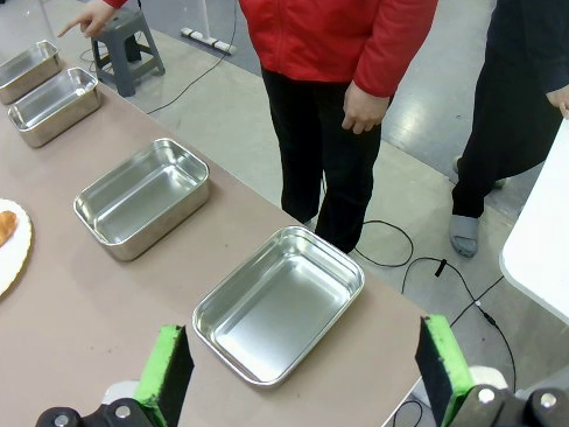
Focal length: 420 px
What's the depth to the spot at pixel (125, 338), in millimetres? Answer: Around 489 mm.
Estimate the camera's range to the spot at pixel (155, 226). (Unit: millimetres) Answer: Around 548 mm.
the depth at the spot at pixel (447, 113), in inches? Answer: Around 82.4 in.
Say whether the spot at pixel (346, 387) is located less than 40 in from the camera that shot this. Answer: Yes.
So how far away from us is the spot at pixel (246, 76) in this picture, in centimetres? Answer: Around 233.0 cm.
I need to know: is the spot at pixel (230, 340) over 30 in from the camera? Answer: No.
